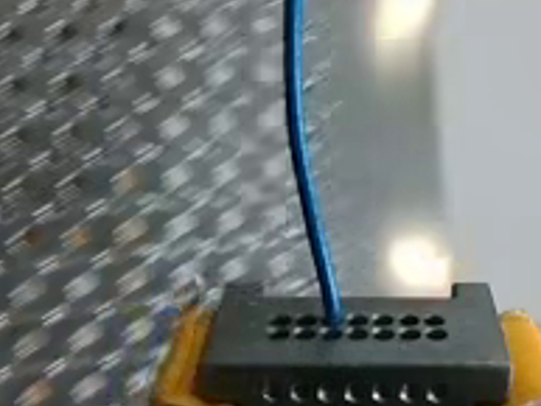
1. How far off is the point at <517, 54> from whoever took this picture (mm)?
369 millimetres
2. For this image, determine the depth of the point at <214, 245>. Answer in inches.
13.7 inches
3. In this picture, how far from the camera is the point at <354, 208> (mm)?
356 millimetres
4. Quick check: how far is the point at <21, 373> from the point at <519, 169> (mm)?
226 millimetres
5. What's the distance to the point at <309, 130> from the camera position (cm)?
35.5 centimetres
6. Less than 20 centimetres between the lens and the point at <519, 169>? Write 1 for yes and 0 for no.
0
